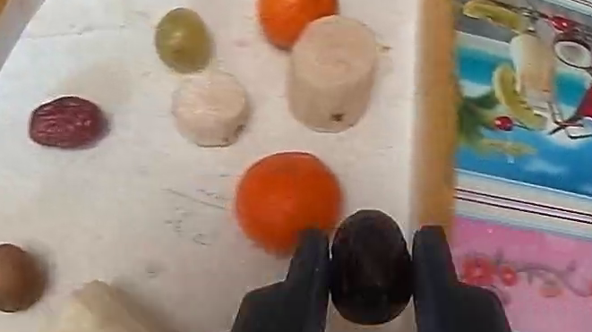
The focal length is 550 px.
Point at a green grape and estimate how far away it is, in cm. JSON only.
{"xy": [183, 39], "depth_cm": 20.8}
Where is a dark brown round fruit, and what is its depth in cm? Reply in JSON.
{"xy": [369, 276], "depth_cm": 11.1}
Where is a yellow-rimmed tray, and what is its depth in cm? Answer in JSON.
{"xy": [438, 21], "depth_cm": 22.9}
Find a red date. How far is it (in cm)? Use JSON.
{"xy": [67, 123], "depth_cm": 17.8}
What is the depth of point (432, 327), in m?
0.084
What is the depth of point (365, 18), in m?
0.260
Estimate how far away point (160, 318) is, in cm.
15.8
